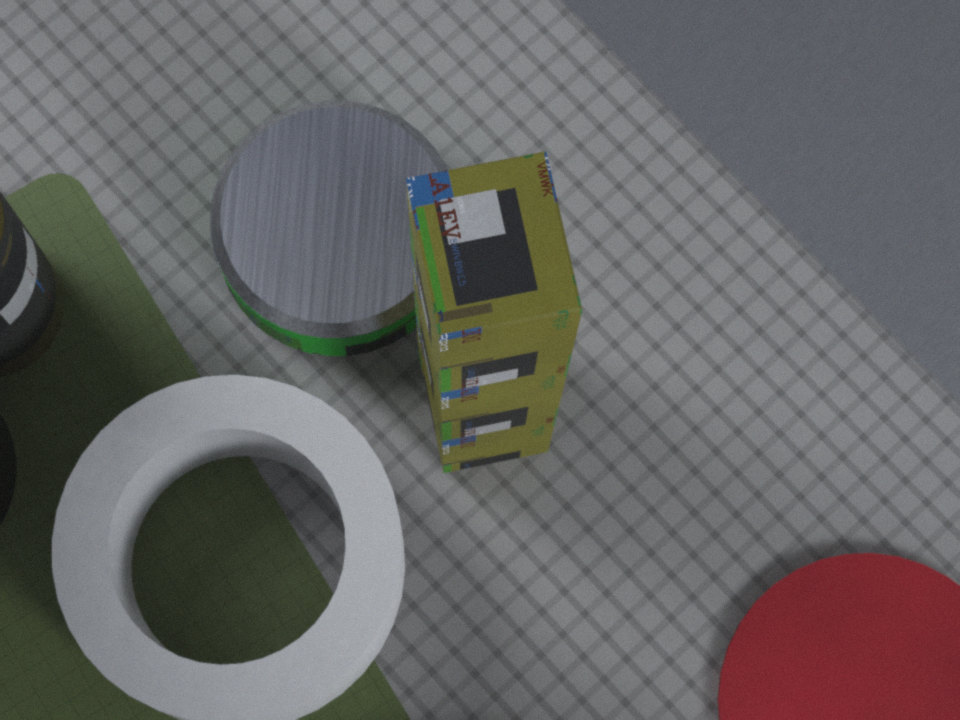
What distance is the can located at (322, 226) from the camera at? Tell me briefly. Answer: That's 0.677 m.
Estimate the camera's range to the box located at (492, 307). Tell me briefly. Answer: Close to 0.507 m.
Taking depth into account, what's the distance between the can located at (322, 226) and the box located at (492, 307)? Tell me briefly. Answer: Best guess: 0.182 m.
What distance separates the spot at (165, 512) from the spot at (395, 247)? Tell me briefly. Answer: That's roughly 0.122 m.
